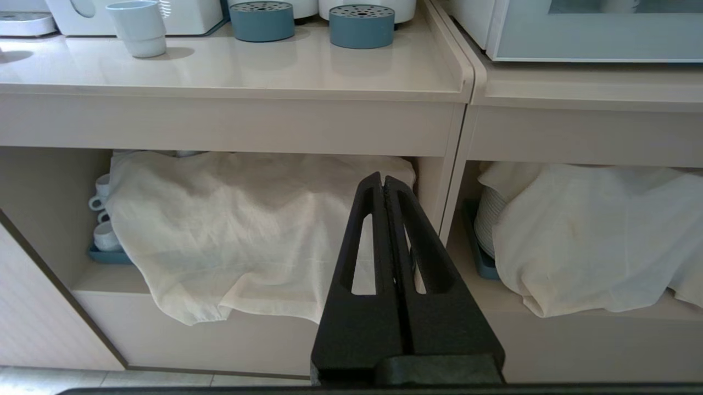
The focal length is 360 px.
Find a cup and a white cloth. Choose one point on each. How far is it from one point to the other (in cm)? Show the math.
Cup: at (135, 15), depth ≈ 54.9 cm
White cloth: at (230, 218), depth ≈ 77.5 cm
Difference across the image ≈ 33.4 cm
Depth difference = 77.5 − 54.9 = 22.6 cm
Distance = √(difference across the image² + depth difference²) = √(33.4² + 22.6²) = 40.3 cm
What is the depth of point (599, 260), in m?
0.748
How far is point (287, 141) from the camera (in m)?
0.538
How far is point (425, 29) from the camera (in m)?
0.724
